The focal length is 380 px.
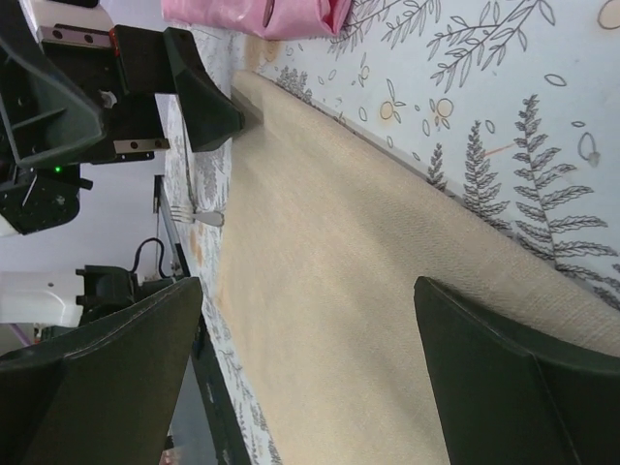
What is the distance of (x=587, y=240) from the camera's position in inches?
4.07

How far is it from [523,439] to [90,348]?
88 mm

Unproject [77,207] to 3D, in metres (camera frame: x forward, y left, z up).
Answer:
(0.368, 0.227, 0.028)

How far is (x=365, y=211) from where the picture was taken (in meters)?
0.184

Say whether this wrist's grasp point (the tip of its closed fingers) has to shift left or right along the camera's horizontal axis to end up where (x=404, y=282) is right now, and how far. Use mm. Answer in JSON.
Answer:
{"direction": "right", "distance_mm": 42}

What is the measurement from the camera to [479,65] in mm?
130

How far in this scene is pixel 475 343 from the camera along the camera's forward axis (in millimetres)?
94

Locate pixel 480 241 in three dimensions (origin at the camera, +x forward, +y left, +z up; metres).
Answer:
(0.128, -0.057, -0.002)

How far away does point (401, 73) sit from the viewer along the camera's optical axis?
16.2 cm

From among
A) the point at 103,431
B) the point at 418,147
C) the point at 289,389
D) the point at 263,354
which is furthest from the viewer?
the point at 263,354

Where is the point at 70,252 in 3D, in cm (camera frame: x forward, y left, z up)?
(80.1, 51.0, -3.3)

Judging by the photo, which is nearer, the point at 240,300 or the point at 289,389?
the point at 289,389

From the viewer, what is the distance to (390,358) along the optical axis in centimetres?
17.5

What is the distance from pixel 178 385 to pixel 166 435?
0.015 metres

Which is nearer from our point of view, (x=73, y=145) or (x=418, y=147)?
(x=418, y=147)

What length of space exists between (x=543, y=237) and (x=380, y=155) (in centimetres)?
8.0

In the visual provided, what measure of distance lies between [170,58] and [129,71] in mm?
35

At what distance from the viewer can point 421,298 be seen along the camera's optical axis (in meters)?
0.139

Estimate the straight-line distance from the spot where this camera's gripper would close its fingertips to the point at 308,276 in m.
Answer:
0.089

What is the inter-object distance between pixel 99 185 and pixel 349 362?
0.719m

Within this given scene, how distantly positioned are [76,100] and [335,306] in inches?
7.09

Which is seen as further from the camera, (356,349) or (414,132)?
(356,349)

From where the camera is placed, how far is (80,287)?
1.614 ft

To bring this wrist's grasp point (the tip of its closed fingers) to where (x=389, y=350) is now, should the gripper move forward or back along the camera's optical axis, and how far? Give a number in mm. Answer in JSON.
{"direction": "forward", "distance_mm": 27}

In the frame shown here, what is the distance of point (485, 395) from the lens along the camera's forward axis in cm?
8.8

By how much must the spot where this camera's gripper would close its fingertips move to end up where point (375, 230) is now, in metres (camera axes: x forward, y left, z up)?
(0.030, -0.032, 0.022)

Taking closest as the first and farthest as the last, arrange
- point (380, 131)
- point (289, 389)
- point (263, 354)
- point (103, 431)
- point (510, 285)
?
point (103, 431), point (510, 285), point (380, 131), point (289, 389), point (263, 354)
